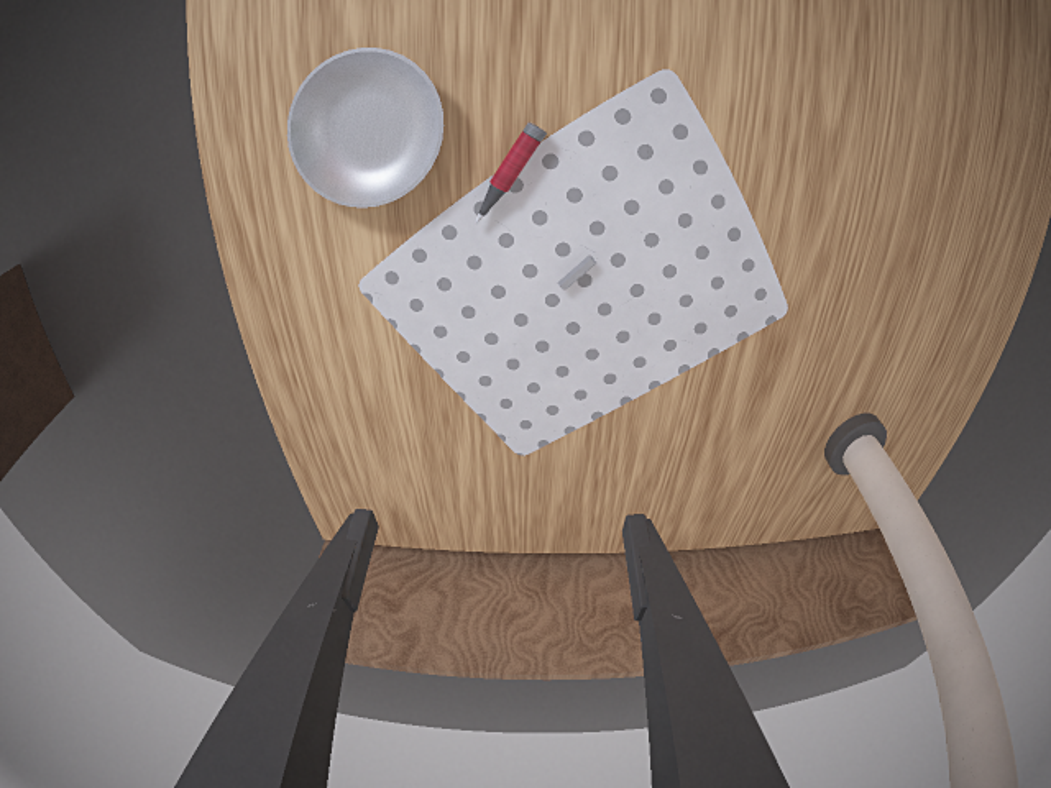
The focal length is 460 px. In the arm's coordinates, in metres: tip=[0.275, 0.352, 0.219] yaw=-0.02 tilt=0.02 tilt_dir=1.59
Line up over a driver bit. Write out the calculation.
Driver bit: at (577, 273)
Where the gripper would land: (521, 235)
Error right in the image ≈ 0.047 m
Error up in the image ≈ -0.029 m
Image right, in the arm's axes = (cos(yaw), sin(yaw)) = (cos(-0.02), sin(-0.02)) = (1.000, -0.020)
Image up, in the arm's axes = (-sin(yaw), cos(yaw)) = (0.020, 1.000)
Move = error right × image right + error up × image up = 0.047 × (1.000, -0.020) + (-0.029) × (0.020, 1.000) = (0.046, -0.030) m
Goal = tip + move = (0.275, 0.352) + (0.046, -0.030) = (0.321, 0.322) m
Length of the move = √(0.046² + (-0.030)²) = 0.055 m
Already lined up (within 0.02 m)? 0.055 ≥ 0.02, so no
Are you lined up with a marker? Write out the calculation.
Marker: at (511, 166)
Where the gripper would land: (521, 235)
Error right in the image ≈ -0.006 m
Error up in the image ≈ 0.060 m
Image right, in the arm's axes = (cos(yaw), sin(yaw)) = (cos(-0.02), sin(-0.02)) = (1.000, -0.020)
Image up, in the arm's axes = (-sin(yaw), cos(yaw)) = (0.020, 1.000)
Move = error right × image right + error up × image up = -0.006 × (1.000, -0.020) + 0.060 × (0.020, 1.000) = (-0.005, 0.060) m
Goal = tip + move = (0.275, 0.352) + (-0.005, 0.060) = (0.270, 0.412) m
Length of the move = √((-0.005)² + 0.060²) = 0.060 m
Lined up (within 0.02 m)? 0.060 ≥ 0.02, so no
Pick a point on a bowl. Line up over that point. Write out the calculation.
Bowl: at (365, 127)
Where the gripper would land: (521, 235)
Error right in the image ≈ -0.120 m
Error up in the image ≈ 0.099 m
Image right, in the arm's axes = (cos(yaw), sin(yaw)) = (cos(-0.02), sin(-0.02)) = (1.000, -0.020)
Image up, in the arm's axes = (-sin(yaw), cos(yaw)) = (0.020, 1.000)
Move = error right × image right + error up × image up = -0.120 × (1.000, -0.020) + 0.099 × (0.020, 1.000) = (-0.118, 0.101) m
Goal = tip + move = (0.275, 0.352) + (-0.118, 0.101) = (0.157, 0.453) m
Length of the move = √((-0.118)² + 0.101²) = 0.155 m
Already lined up (within 0.02 m)? 0.155 ≥ 0.02, so no
